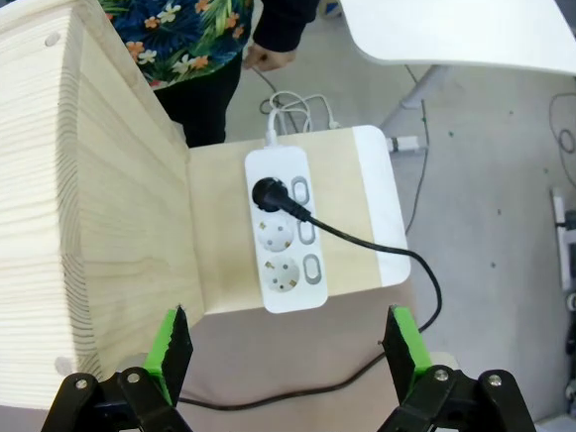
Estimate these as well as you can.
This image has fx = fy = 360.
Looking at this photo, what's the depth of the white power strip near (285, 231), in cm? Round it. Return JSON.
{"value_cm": 37}
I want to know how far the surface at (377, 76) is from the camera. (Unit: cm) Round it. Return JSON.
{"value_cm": 148}
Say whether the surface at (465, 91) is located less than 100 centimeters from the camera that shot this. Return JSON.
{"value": false}
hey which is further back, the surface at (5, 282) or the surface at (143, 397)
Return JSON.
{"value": "surface at (5, 282)"}
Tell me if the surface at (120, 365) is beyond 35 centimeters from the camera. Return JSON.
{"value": false}
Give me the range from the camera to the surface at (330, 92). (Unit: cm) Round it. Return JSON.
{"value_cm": 145}
